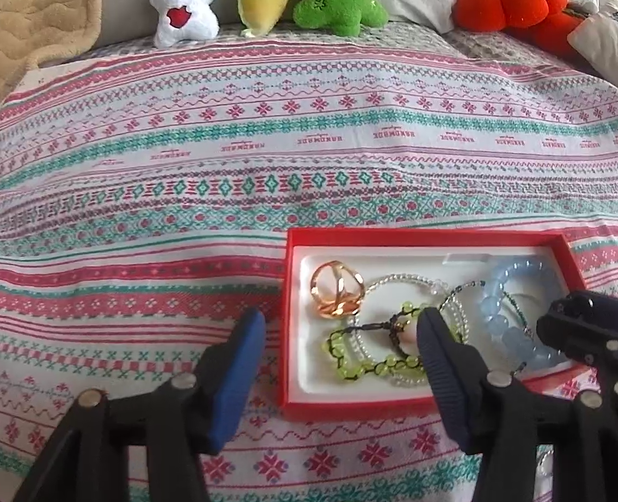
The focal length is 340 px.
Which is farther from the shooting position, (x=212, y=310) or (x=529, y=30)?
(x=529, y=30)

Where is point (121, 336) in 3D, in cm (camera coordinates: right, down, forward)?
(-11.5, 5.3, 17.8)

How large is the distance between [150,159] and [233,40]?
279mm

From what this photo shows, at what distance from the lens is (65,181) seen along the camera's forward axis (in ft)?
0.862

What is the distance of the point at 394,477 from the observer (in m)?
0.145

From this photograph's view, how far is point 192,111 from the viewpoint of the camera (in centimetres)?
30.9

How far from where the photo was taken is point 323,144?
0.293 metres

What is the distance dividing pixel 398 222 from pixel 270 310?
0.109 metres

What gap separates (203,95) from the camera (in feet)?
1.033

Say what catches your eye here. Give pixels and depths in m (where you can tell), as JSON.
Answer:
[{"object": "green bead bracelet", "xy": [353, 366]}, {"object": "pale blue bead bracelet", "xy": [507, 318]}, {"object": "red box", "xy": [293, 324], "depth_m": 0.158}]

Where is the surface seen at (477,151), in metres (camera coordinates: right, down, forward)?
(0.169, -0.100, 0.298)

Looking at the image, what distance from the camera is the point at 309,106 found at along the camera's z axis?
0.315 m

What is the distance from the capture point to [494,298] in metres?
0.167

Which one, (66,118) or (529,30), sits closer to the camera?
(66,118)

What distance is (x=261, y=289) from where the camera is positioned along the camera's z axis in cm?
21.0

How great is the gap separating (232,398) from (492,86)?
433 mm

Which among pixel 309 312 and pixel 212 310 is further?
pixel 212 310

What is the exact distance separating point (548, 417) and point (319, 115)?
1.025 feet
